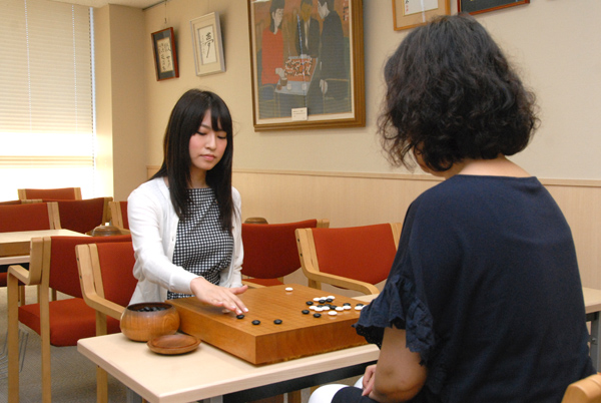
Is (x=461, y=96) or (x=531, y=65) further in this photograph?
(x=531, y=65)

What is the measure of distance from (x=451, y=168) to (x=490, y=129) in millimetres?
97

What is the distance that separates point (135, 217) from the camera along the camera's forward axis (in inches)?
76.4

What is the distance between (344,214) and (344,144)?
0.48m

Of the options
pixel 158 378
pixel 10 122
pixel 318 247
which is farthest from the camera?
pixel 10 122

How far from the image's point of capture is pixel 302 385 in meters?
1.25

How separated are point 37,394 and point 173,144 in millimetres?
1807

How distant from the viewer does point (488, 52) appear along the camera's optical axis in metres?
1.00

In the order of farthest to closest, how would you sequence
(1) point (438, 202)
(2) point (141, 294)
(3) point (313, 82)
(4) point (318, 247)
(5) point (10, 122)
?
(5) point (10, 122)
(3) point (313, 82)
(4) point (318, 247)
(2) point (141, 294)
(1) point (438, 202)

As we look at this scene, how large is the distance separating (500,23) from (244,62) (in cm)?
251

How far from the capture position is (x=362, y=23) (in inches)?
151

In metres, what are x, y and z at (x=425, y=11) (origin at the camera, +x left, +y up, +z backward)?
(-0.71, 1.08, -3.41)

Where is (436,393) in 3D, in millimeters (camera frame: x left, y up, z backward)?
(-215, -304, -954)

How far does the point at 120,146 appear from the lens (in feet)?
21.7

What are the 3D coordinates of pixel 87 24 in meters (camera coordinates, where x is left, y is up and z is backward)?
(2.39, 1.99, -6.76)

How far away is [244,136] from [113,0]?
2494 millimetres

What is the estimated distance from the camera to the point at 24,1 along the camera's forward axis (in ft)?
20.6

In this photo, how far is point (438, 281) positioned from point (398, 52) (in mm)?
412

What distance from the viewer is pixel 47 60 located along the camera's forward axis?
650 centimetres

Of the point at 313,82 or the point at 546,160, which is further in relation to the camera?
the point at 313,82

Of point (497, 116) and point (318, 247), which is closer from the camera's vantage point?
point (497, 116)

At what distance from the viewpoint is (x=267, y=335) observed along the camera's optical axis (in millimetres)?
1196

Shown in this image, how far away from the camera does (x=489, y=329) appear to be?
92 centimetres
